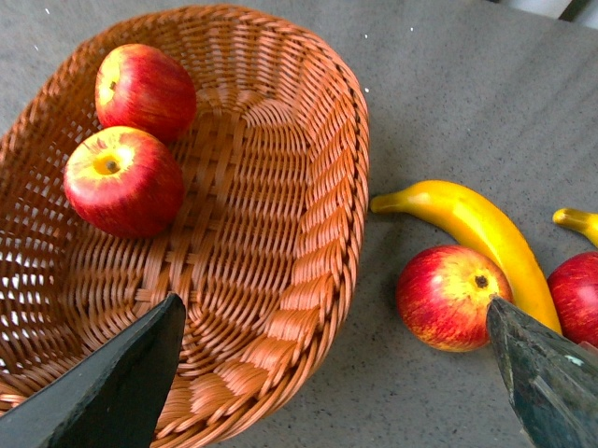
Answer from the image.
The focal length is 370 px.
- Horizontally speaking, is the apple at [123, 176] between the table banana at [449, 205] and the right edge of the image?
(A) no (B) yes
- A
- Suppose a light puff of air blows the apple slightly toward the camera's left. Do the apple and the table banana end up closer together or further apart?
(A) further apart (B) closer together
- A
